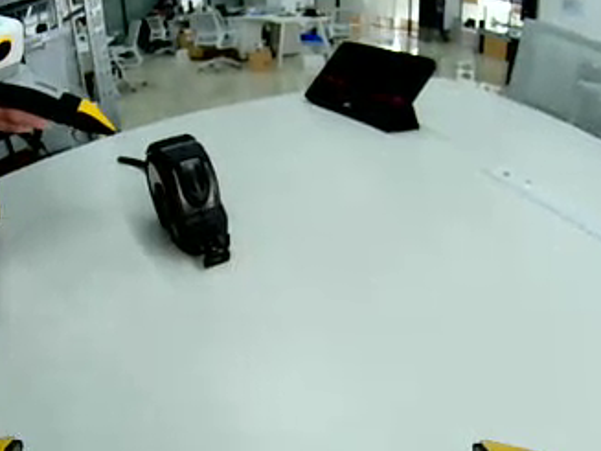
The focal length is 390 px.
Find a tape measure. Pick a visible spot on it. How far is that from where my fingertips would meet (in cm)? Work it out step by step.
Where the fingertips would meet: pixel (259, 431), depth ≈ 12.5 cm
Tape measure: pixel (190, 199), depth ≈ 29.8 cm
Forward = object depth - fingertip depth = 29.8 - 12.5 = 17.3 cm
Right of the fingertips ≈ -4.8 cm
Down from the fingertips ≈ -10.3 cm
Distance = √(forward² + right² + down²) = √(17.3² + (-4.8)² + (-10.3)²) = 20.7 cm
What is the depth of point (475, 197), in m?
0.372
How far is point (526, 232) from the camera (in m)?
0.317
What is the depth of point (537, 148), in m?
0.499
